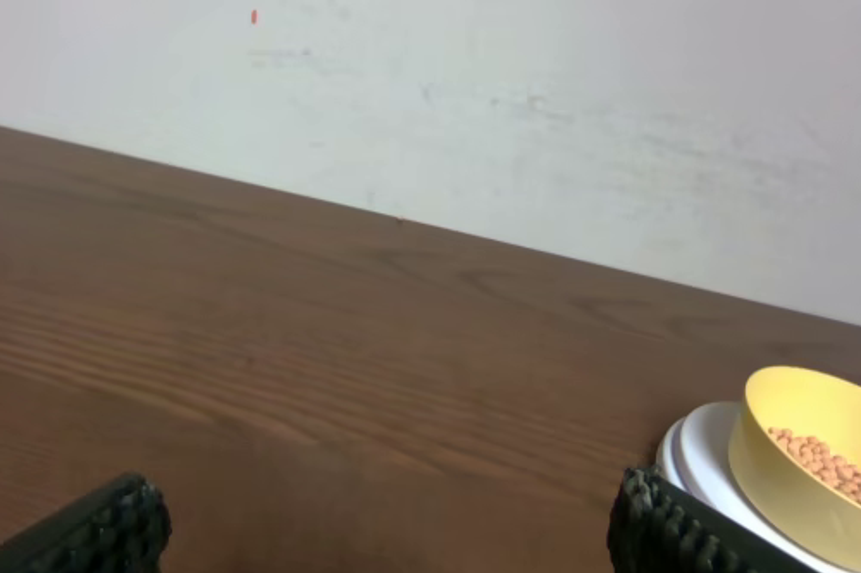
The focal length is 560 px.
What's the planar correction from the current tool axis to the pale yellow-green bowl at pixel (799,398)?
right: 24.8 cm / down: 12.5 cm
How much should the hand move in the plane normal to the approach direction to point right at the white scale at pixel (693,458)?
right: 17.3 cm / down: 14.6 cm
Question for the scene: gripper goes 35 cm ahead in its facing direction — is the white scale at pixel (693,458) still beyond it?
nope
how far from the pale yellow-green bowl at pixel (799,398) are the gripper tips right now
34.8 cm
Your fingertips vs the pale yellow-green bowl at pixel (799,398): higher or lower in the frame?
lower
